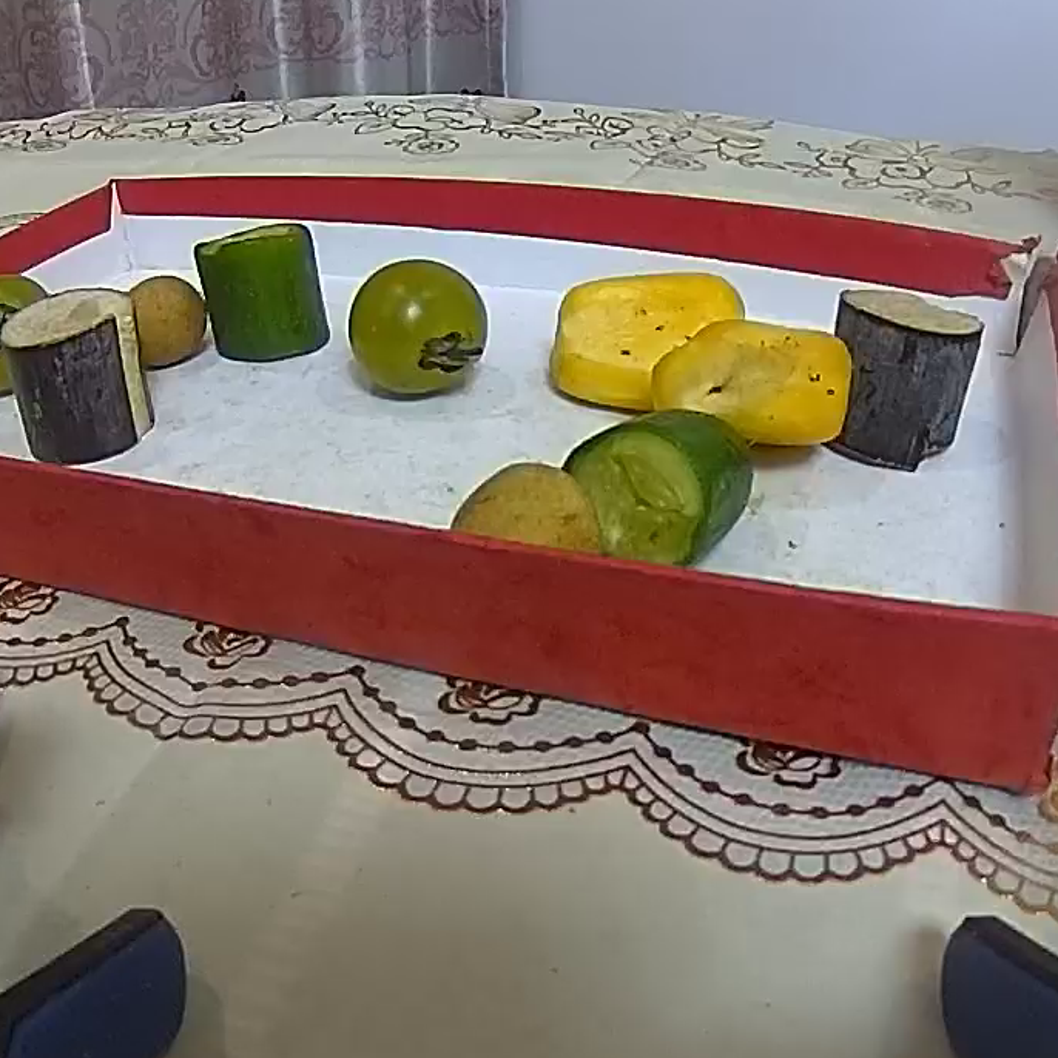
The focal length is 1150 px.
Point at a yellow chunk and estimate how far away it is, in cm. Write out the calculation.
Location: (782, 384)
Edges: (656, 368), (848, 395)
Span in the image = sqrt((848 - 656)^2 + (395 - 368)^2) = 194 px
True span: about 4.2 cm
Distance = focal length * true span / span in the image = 1150 * 4.2 / 194 = 24.9 cm
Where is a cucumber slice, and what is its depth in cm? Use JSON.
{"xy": [671, 481], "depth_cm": 20.5}
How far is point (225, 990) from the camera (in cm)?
15.1
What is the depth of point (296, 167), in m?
0.48
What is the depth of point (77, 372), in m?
0.25
